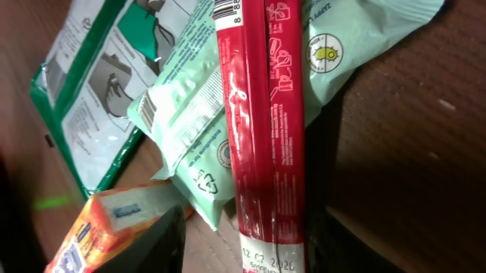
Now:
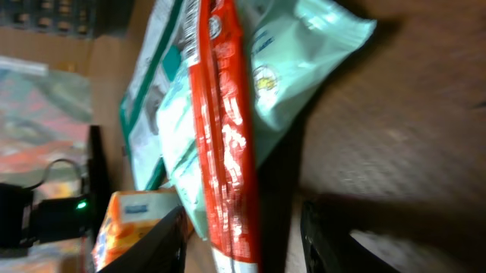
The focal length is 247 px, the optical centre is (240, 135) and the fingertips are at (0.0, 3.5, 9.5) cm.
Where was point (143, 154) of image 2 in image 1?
[93, 142]
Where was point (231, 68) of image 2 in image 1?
[285, 34]
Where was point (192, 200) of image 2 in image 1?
[209, 188]
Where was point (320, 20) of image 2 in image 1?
out of view
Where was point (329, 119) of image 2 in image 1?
[372, 94]
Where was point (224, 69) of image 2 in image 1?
[277, 34]
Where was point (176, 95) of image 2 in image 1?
[186, 66]
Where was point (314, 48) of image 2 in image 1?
[379, 19]
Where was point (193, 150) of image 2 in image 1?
[209, 132]
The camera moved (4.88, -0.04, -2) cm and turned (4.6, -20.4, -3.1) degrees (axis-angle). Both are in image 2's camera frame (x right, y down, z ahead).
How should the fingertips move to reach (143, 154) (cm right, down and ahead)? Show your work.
Same point in image 1: (93, 142)
Lens distortion: small
With the camera's turn undone = (93, 142) rotated by (-4.6, 20.4, 3.1) degrees = (194, 155)
Parallax in x = 194 - 143 = 51 px
Pixels from centre = 194 - 240 = -46 px
Depth = (focal length * move right - pixels from centre * move ahead) / parallax = (247 * 4.88 - (-46) * (-2)) / 51 = (1205.36 - 92) / 51 = 1113.36 / 51 = 21.8 cm
Right of the camera = (x - centre x) * depth / focal length = (143 - 240) * 21.8 / 247 = -8.6 cm
Down from the camera = (y - centre y) * depth / focal length = (154 - 135) * 21.8 / 247 = 1.7 cm
From the fingertips = (right, down, depth) - fingertips = (-8.6, 1.7, 21.8) - (0.0, 3.5, 9.5) = (-8.6, -1.8, 12.3) cm
Between the fingers? no
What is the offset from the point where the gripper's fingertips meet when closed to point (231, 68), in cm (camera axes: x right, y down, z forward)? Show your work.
Same point in image 1: (285, 34)
Lens distortion: small
With the camera's turn undone = (285, 34) rotated by (-4.6, 20.4, 3.1) degrees = (389, 49)
Parallax in x = 389 - 231 = 158 px
Pixels from centre = 389 - 240 = 149 px
Depth = (focal length * move right - pixels from centre * move ahead) / parallax = (247 * 4.88 - 149 * (-2)) / 158 = (1205.36 - (-298)) / 158 = 1503.36 / 158 = 9.5 cm
Right of the camera = (x - centre x) * depth / focal length = (231 - 240) * 9.5 / 247 = -0.3 cm
Down from the camera = (y - centre y) * depth / focal length = (68 - 135) * 9.5 / 247 = -2.6 cm
From the fingertips = (right, down, depth) - fingertips = (-0.3, -2.6, 9.5) - (0.0, 3.5, 9.5) = (-0.3, -6.1, 0.0) cm
Between the fingers? no
